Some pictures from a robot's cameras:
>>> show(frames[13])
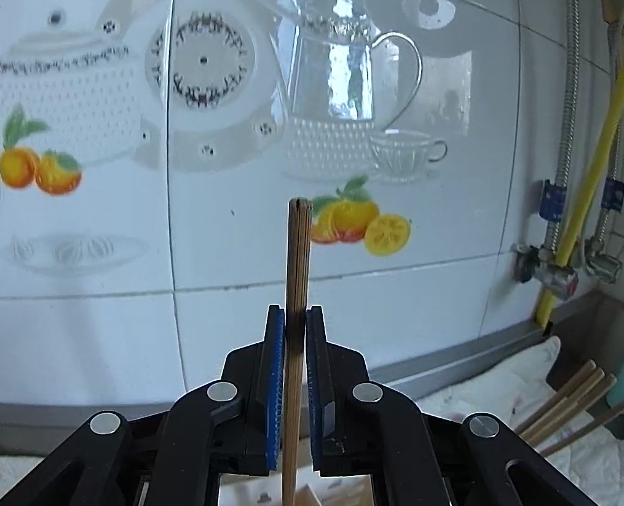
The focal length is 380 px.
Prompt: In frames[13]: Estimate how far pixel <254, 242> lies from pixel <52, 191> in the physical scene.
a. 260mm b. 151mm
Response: b.

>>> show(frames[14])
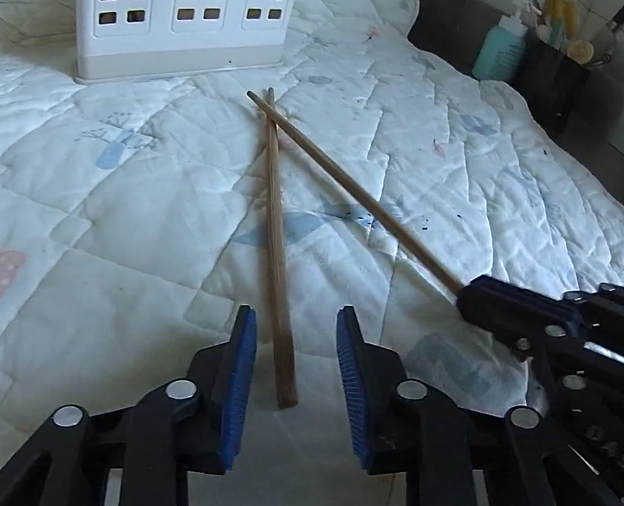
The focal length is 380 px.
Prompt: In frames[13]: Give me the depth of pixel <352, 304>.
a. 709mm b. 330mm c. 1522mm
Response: b.

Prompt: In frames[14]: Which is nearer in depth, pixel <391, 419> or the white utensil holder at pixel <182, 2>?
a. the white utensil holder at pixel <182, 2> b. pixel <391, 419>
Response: b.

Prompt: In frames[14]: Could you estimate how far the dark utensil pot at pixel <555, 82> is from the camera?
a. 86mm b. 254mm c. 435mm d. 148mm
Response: c.

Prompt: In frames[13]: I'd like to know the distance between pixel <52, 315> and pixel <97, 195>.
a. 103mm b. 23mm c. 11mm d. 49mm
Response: a.

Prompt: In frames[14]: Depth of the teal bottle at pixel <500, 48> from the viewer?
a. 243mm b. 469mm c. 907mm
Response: b.

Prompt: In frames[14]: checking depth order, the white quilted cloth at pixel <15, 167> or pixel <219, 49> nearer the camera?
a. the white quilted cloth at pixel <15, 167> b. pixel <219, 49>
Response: a.

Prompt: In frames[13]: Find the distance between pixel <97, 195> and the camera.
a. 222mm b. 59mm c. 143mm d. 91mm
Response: a.

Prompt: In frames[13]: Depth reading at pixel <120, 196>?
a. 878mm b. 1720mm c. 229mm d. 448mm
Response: c.

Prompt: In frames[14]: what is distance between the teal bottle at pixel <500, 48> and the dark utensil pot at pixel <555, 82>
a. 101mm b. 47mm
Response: a.

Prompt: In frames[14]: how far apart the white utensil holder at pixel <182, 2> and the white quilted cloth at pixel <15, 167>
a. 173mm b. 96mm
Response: a.

